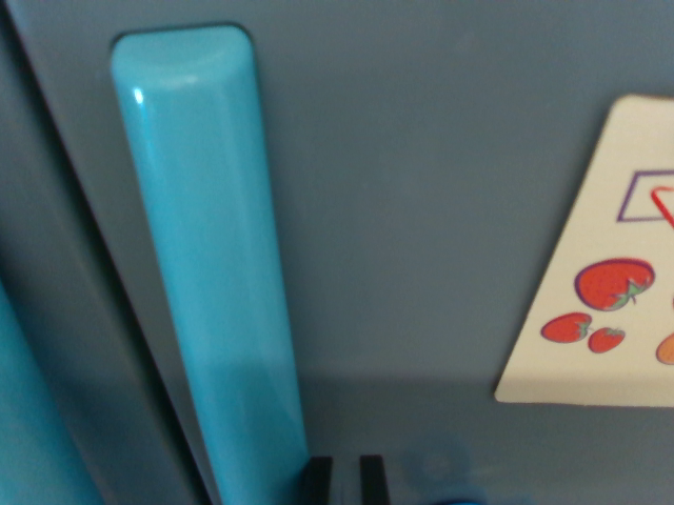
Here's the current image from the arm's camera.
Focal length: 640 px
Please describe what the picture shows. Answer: The picture shows a close view of a smooth panel with a long, handle-like bar, a card with printed fruit at the right, and two dark gripper tips at the bottom edge.
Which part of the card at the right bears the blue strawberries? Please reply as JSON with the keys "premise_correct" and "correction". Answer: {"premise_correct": false, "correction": "The strawberries on the card are red, not blue; they are printed on its lower part."}
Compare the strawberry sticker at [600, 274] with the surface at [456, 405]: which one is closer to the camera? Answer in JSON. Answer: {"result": "strawberry sticker at [600, 274]"}
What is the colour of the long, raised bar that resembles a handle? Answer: The long, raised bar is light blue.
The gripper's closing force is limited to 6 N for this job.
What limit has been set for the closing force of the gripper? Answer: The closing force of the gripper is limited to 6 N.
